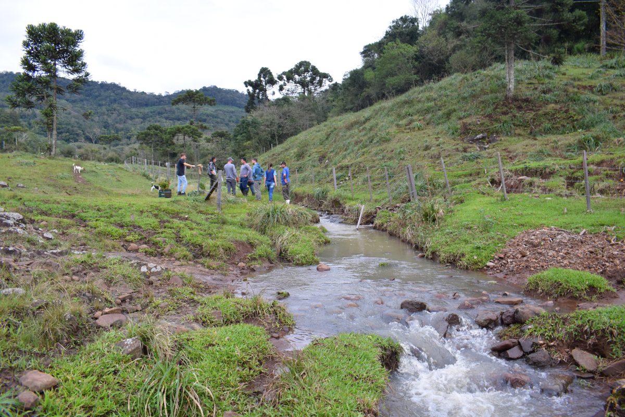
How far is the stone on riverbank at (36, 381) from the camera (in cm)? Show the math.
Endpoints: (22, 375), (55, 385)
Physical size: about 27.4 cm
Apparent size = sqrt((55 - 22)^2 + (385 - 375)^2) = 34 px
Focal length: about 360 px
Distance from the camera = focal length * physical size / apparent size = 360 * 27.4 / 34 = 290.1 cm
